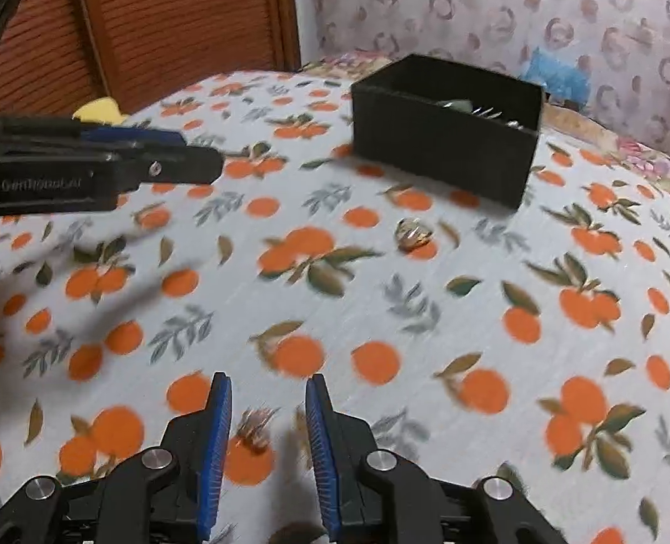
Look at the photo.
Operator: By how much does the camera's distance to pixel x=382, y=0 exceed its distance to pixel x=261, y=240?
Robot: About 1539 mm.
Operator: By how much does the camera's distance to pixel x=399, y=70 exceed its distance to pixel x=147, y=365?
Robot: About 143 mm.
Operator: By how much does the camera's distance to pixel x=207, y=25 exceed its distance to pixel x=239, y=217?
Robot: About 709 mm.
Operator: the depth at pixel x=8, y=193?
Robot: About 82 mm.
